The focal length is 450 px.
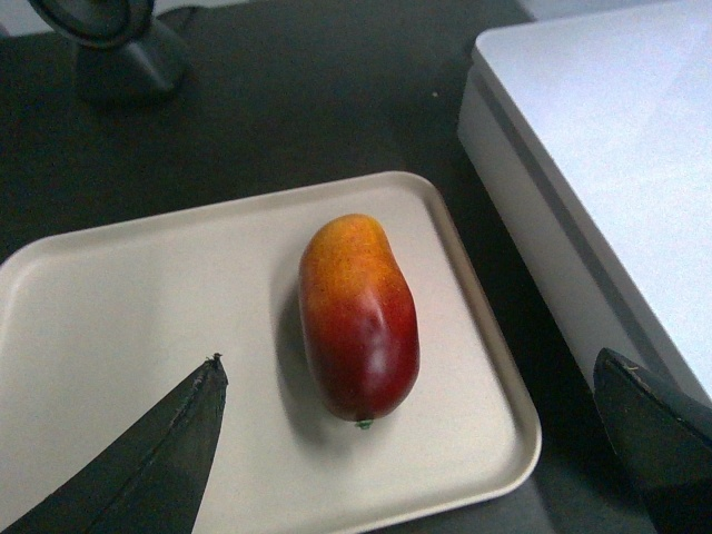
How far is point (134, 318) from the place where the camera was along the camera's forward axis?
0.28m

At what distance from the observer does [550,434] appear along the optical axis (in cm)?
23.2

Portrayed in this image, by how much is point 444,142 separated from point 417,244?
0.359 feet

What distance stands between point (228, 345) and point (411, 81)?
29.3 centimetres

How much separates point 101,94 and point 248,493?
0.36 m

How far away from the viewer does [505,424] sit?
0.768ft

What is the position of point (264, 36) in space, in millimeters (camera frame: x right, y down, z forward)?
(-108, -254, 470)

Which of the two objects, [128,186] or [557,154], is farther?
[128,186]

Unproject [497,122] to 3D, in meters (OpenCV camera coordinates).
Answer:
(0.078, -0.092, 0.268)

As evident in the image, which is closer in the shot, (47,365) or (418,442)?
(418,442)

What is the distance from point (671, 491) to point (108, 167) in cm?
41.2

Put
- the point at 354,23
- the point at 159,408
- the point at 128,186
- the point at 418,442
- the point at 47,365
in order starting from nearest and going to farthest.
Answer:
the point at 159,408, the point at 418,442, the point at 47,365, the point at 128,186, the point at 354,23

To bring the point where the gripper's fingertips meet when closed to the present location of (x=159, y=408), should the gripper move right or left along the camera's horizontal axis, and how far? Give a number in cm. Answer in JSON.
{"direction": "left", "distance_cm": 4.6}

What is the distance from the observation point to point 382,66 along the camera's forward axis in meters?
0.43

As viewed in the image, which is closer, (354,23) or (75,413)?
(75,413)

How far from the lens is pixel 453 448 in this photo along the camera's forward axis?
0.23 m

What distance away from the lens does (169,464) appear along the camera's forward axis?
7.6 cm

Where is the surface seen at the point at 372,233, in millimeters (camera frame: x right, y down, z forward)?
(3, -24, 249)

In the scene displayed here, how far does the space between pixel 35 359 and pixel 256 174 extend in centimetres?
19.3

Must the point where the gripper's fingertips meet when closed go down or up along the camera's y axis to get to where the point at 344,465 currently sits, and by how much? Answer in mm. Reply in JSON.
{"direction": "down", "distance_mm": 74}

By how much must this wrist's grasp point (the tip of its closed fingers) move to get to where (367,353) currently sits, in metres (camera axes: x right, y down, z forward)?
(-0.008, 0.013, 0.104)

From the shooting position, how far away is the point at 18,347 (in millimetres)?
274

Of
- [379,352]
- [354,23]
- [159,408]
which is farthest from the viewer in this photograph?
[354,23]

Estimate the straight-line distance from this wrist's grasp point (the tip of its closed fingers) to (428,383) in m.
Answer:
0.15

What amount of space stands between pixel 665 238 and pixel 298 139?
10.96 inches

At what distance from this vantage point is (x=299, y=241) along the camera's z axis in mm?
309

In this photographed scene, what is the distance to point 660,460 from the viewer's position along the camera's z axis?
0.08 m
